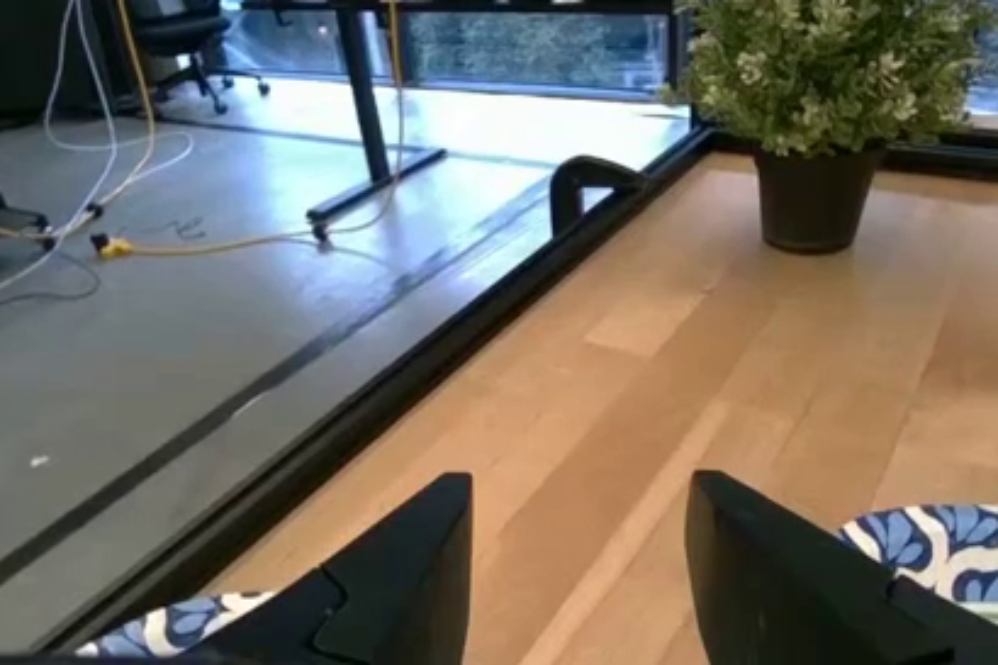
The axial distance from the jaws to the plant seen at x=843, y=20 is 39.2 centimeters.
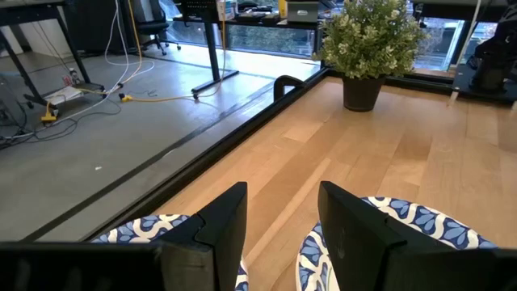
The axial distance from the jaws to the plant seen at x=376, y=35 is 39.1 centimeters.
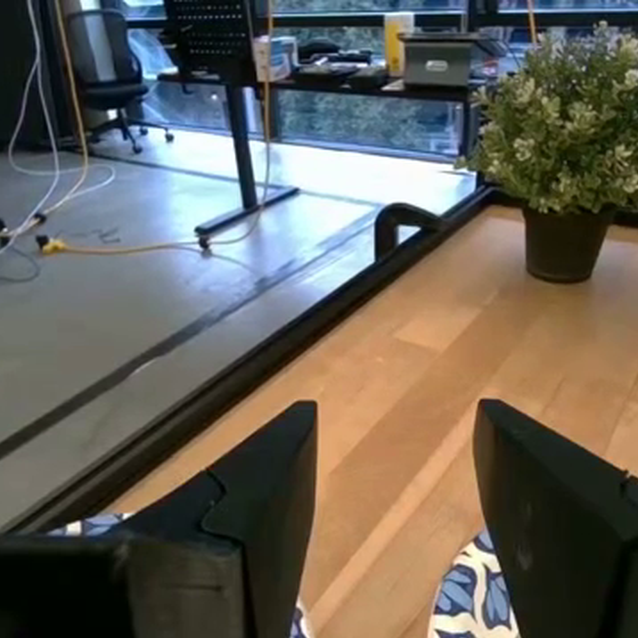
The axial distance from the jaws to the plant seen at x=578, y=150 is 39.9 centimeters.
